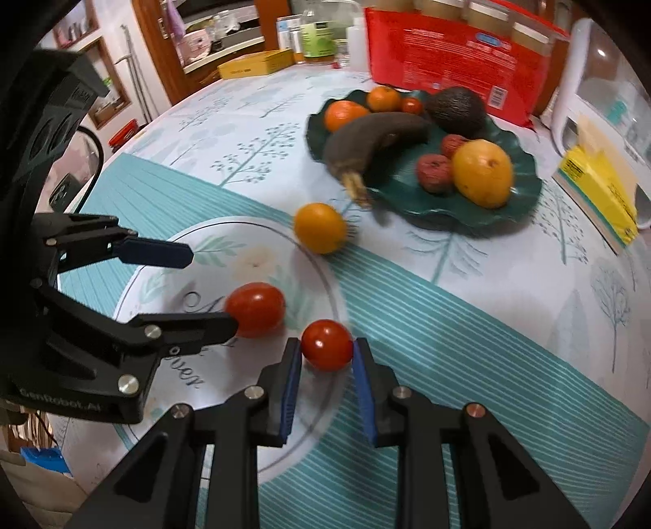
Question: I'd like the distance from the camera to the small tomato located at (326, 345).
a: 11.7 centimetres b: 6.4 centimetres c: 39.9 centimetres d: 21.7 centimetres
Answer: a

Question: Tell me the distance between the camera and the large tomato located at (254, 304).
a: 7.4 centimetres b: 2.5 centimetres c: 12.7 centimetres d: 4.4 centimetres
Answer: c

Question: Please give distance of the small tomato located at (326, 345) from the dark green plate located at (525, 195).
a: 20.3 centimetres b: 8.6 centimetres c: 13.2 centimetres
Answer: a

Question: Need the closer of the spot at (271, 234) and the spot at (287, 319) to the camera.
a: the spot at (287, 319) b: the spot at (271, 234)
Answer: a

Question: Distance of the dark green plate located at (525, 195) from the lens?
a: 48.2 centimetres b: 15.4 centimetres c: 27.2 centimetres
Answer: b

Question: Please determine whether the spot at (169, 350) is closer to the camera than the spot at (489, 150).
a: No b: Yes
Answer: b

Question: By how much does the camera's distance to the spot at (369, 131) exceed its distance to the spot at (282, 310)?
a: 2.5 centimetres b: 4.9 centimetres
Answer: a

